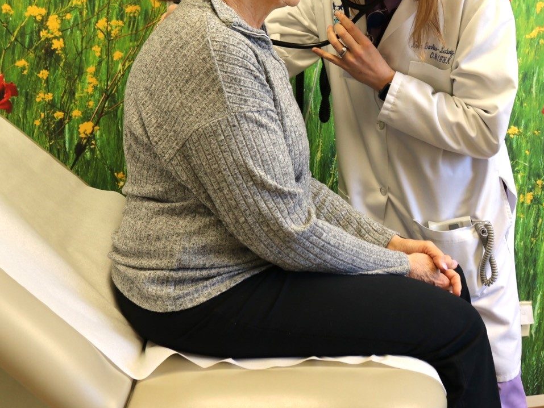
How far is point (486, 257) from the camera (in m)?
1.60
